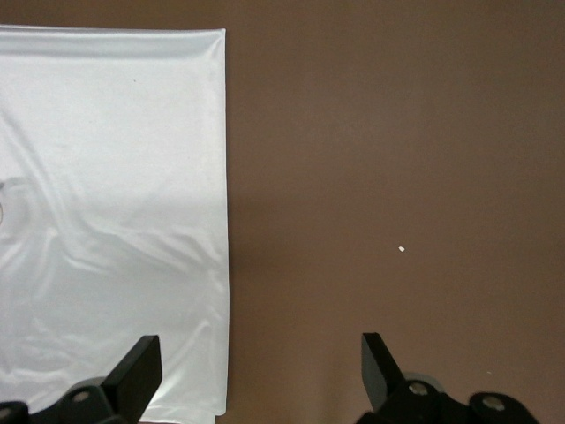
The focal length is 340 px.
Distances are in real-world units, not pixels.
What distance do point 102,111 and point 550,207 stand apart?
0.774 m

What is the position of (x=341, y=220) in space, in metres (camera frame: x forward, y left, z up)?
(0.590, -0.097, -0.012)

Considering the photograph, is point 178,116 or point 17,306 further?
point 17,306

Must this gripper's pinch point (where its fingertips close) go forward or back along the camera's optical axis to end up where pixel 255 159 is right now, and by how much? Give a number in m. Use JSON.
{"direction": "forward", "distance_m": 0.410}

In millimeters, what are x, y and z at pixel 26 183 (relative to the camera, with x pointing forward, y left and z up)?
(575, 438, 51)

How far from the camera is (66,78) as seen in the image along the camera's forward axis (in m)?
0.548

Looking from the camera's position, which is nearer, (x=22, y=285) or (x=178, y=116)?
(x=178, y=116)

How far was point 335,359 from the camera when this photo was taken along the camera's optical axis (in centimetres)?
63.4

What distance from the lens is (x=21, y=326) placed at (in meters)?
0.617

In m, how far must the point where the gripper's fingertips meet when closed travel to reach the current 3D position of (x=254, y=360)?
0.520

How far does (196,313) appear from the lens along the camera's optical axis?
615 mm

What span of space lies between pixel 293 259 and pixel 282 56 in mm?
338

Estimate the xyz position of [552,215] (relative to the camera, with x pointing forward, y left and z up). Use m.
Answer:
(0.586, -0.463, -0.004)

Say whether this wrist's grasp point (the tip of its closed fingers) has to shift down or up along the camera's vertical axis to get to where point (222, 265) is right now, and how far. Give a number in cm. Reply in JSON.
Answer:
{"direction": "down", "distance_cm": 3.2}

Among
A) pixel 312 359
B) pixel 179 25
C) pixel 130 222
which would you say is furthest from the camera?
pixel 312 359

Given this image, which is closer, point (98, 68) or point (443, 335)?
point (98, 68)

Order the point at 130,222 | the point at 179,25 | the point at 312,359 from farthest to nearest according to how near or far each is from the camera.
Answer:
the point at 312,359 > the point at 130,222 > the point at 179,25

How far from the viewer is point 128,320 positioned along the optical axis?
0.617 m

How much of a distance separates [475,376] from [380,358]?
65.9cm

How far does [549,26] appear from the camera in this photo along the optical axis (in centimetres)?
53.6

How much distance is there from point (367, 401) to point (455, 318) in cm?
22.8

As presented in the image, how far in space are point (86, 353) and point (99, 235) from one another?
0.228 m

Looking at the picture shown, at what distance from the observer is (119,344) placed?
0.624 meters

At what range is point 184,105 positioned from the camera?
55.7 centimetres

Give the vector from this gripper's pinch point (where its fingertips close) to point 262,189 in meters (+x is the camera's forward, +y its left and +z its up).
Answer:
(0.418, 0.027, 0.100)

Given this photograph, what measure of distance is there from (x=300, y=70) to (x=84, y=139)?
1.232 ft

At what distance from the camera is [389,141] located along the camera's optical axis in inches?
22.36
